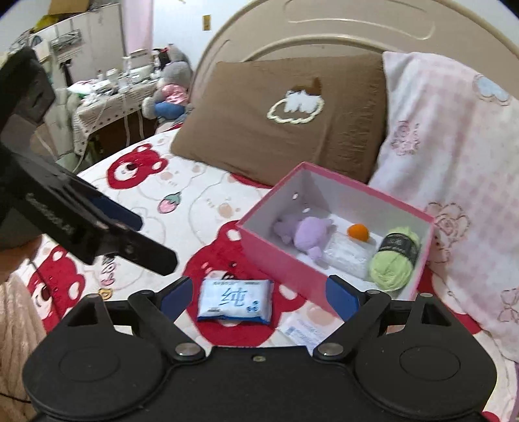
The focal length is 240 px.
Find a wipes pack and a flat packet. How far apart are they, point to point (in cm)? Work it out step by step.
Wipes pack: at (235, 302), depth ≈ 38.1 cm
Flat packet: at (307, 329), depth ≈ 34.3 cm
Difference in the image plane ≈ 11.8 cm
Depth difference = 38.1 - 34.3 = 3.8 cm
Total distance = sqrt(difference in the image plane^2 + depth difference^2) = sqrt(11.8^2 + 3.8^2) = 12.4 cm
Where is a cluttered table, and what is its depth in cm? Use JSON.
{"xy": [107, 97], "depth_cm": 103.4}
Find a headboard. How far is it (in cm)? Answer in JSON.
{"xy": [324, 29], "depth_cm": 43.4}
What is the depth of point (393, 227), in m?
0.413
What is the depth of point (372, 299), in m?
0.086
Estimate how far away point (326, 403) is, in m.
0.038
